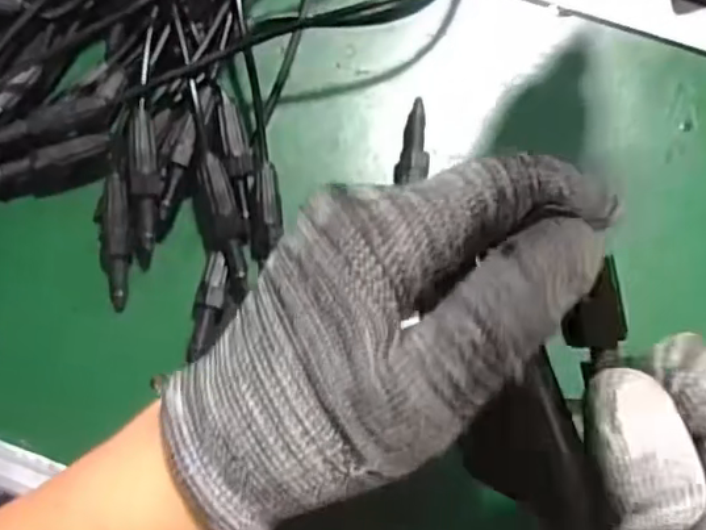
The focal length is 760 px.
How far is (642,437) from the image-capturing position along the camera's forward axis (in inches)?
7.45

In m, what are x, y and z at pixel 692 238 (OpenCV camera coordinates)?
(0.134, -0.010, 0.319)

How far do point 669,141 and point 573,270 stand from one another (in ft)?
0.56

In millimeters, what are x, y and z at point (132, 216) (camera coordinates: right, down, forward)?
(-89, -19, 297)

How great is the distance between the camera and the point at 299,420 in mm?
181

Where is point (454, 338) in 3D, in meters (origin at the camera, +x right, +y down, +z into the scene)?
(0.023, 0.017, 0.178)

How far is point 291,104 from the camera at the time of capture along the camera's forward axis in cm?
32.4

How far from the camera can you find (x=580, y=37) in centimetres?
32.8

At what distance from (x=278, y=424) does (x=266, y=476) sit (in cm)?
1.5

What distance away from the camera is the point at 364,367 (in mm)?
175

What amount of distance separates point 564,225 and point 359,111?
0.16 metres

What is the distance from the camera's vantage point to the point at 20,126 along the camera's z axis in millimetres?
296

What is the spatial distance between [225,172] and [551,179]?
0.450ft

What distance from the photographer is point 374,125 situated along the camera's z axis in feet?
1.06

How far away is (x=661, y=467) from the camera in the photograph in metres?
0.19

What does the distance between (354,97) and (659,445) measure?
19.5 cm

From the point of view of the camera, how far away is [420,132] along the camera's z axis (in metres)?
0.32
